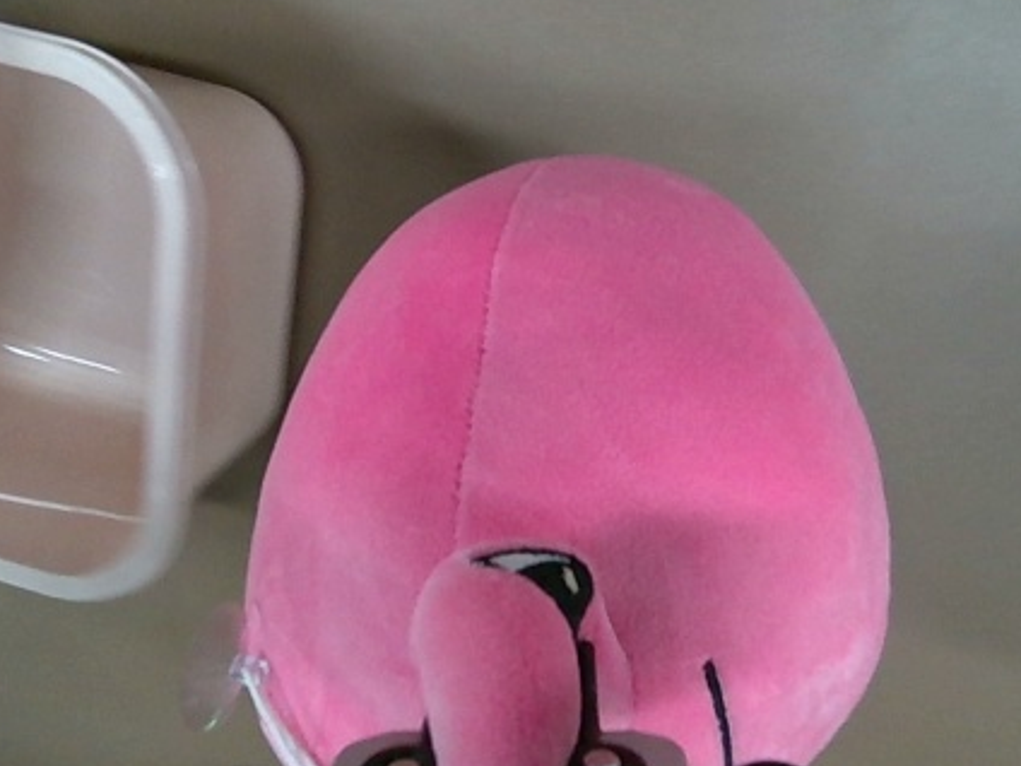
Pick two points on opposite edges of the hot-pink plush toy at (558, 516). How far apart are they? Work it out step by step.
True size ≈ 13.3 cm
Endpoints: (254, 686), (839, 361)
Size in the image = √((839 - 254)² + (686 - 361)²) = 669 px
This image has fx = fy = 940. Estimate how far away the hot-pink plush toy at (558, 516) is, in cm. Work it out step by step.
Distance = focal length · true size / size in the image = 940 · 13.3 / 669 = 18.7 cm
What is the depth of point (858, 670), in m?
0.177
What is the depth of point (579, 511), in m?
0.164
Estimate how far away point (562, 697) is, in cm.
11.7
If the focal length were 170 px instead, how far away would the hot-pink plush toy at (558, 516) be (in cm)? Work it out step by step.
Distance = focal length · true size / size in the image = 170 · 13.3 / 669 = 3.4 cm
